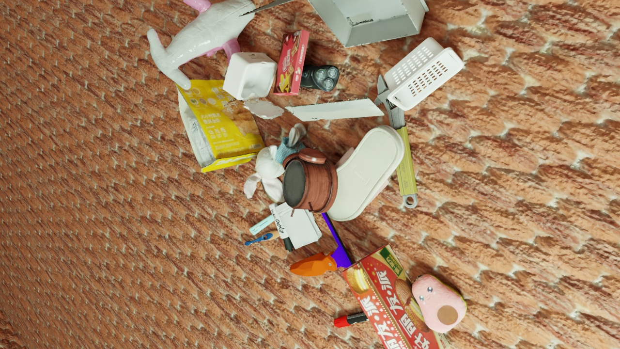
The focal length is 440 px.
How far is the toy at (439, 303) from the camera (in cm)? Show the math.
Edges: (415, 279), (457, 324)
Physical size ≈ 11.8 cm
Size in the image = √((457 - 415)² + (324 - 279)²) = 62 px
Distance = focal length × physical size / size in the image = 440 × 11.8 / 62 = 83.7 cm
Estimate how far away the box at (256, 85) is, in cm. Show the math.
Edges: (260, 52), (260, 117)
Physical size ≈ 14.7 cm
Size in the image = 117 - 52 = 65 px
Distance = focal length × physical size / size in the image = 440 × 14.7 / 65 = 99.5 cm
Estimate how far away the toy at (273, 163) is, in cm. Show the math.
Edges: (299, 123), (270, 198)
Physical size ≈ 18.7 cm
Size in the image = √((299 - 270)² + (198 - 123)²) = 80 px
Distance = focal length × physical size / size in the image = 440 × 18.7 / 80 = 102.8 cm
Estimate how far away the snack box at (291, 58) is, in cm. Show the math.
Edges: (297, 30), (285, 95)
Physical size ≈ 14.1 cm
Size in the image = √((297 - 285)² + (95 - 30)²) = 66 px
Distance = focal length × physical size / size in the image = 440 × 14.1 / 66 = 94.0 cm
